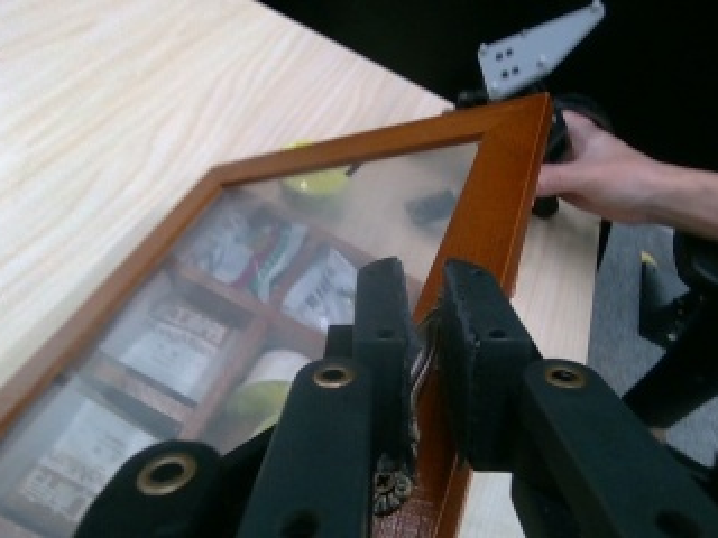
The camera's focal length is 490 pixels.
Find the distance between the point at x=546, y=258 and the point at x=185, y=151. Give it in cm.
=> ~31.1cm
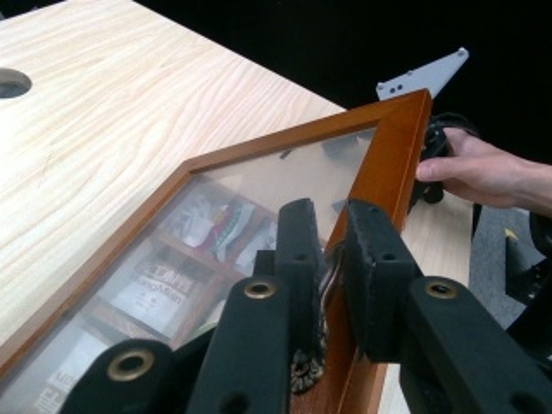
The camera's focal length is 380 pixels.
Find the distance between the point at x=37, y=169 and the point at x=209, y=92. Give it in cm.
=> ~21.4cm
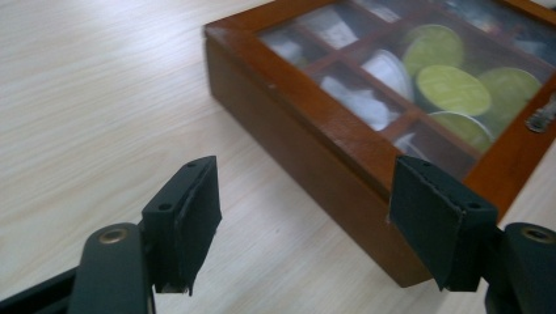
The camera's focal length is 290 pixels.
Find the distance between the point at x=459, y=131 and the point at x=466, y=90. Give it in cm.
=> ~4.6cm
